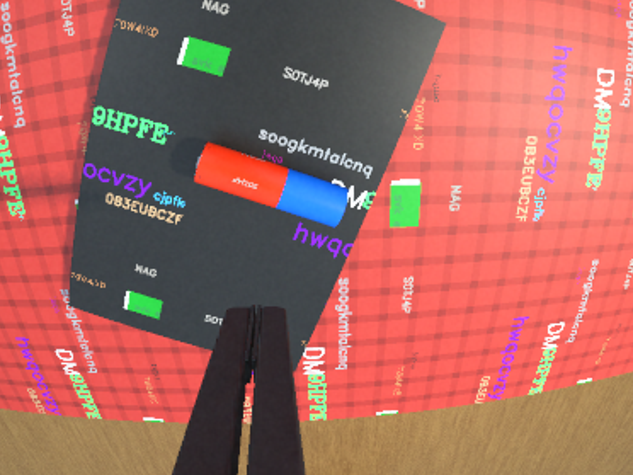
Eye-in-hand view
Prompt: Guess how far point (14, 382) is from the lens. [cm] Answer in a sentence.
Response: The distance between the lens and point (14, 382) is 26.4 cm.

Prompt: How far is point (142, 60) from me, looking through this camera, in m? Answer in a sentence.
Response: The z-distance from the camera to point (142, 60) is 0.173 m.

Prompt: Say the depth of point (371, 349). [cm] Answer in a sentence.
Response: The range from the camera to point (371, 349) is 26.2 cm.

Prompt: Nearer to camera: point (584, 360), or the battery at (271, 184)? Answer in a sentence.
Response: From the camera's viewpoint, the closer of point (584, 360) and the battery at (271, 184) is the battery at (271, 184).

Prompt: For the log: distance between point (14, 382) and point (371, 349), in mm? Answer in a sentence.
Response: The distance from point (14, 382) to point (371, 349) is 259 mm.

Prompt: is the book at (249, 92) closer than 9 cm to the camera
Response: Nope.

